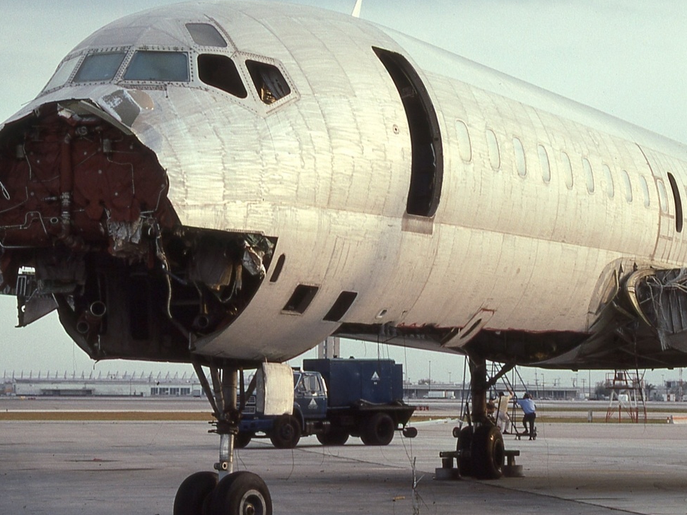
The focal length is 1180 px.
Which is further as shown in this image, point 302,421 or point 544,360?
point 302,421

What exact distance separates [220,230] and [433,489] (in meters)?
9.90

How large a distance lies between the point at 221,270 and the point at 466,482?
10833mm

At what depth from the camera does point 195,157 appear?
10553mm

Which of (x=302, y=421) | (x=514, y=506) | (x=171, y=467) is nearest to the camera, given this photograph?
(x=514, y=506)

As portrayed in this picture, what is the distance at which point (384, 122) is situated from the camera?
12.5m

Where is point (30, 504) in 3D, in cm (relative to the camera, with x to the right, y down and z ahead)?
(-448, 355, 1726)

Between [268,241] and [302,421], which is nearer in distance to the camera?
[268,241]

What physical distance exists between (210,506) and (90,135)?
12.2 ft

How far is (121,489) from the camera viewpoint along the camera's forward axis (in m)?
19.9

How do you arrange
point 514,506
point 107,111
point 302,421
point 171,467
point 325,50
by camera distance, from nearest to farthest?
point 107,111 → point 325,50 → point 514,506 → point 171,467 → point 302,421

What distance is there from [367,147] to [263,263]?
1.85 meters

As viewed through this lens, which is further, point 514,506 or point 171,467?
point 171,467

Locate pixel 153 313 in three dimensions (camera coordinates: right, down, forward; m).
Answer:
(-1.97, 0.58, 12.35)

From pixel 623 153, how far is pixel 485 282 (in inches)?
194

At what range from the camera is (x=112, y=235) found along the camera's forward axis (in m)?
10.7

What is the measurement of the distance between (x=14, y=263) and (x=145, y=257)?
5.12ft

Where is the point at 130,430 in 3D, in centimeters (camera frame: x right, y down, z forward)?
(-820, 667, 4609)

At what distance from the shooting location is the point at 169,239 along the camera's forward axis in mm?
11048

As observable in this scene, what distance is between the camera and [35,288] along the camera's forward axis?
11771 millimetres

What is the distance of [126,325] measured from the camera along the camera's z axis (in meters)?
12.3

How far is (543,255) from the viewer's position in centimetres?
1521

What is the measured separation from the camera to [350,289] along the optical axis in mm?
12380
